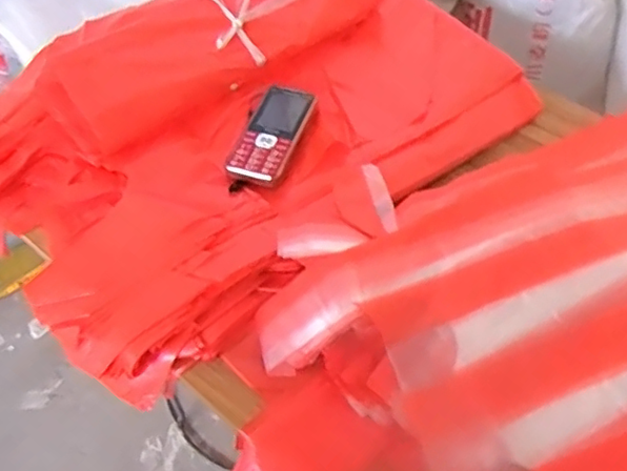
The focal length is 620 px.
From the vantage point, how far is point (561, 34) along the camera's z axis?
2.593 ft

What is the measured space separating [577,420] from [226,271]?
11.06 inches

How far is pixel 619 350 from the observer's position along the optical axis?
1.350 feet

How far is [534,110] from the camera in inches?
25.18

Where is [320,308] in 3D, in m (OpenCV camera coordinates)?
(0.005, 0.056, 0.475)

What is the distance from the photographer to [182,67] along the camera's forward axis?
615 mm

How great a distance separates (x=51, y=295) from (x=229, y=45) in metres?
0.30

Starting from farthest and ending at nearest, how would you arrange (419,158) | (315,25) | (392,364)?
(315,25), (419,158), (392,364)

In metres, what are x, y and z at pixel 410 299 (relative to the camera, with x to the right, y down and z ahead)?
(0.074, 0.048, 0.469)

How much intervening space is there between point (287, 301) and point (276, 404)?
79mm

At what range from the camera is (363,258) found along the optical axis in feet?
1.59

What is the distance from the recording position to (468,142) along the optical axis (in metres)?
0.61

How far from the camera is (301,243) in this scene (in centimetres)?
50.8

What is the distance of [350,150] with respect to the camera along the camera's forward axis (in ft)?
1.95

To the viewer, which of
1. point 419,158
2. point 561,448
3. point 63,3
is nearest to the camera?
point 561,448

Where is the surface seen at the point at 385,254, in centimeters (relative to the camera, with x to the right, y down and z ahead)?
(5.7, 1.5, 48.7)

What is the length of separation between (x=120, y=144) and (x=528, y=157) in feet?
1.23

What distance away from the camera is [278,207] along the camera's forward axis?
1.842ft

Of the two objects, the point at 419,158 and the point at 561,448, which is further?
the point at 419,158

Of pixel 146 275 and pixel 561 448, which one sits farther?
pixel 146 275

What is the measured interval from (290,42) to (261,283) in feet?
0.93

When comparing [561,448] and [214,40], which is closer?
[561,448]

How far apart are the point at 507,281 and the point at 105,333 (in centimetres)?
31.5
